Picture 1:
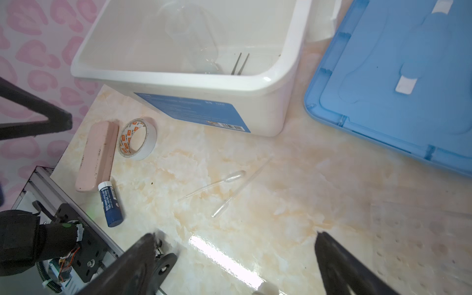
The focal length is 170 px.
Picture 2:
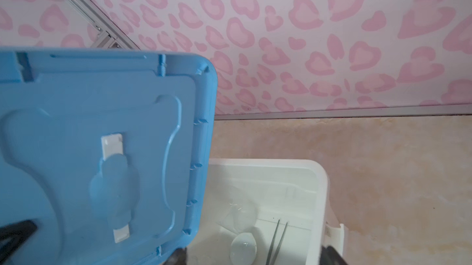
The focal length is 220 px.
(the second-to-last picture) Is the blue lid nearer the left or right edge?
right
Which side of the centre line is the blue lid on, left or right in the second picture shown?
left
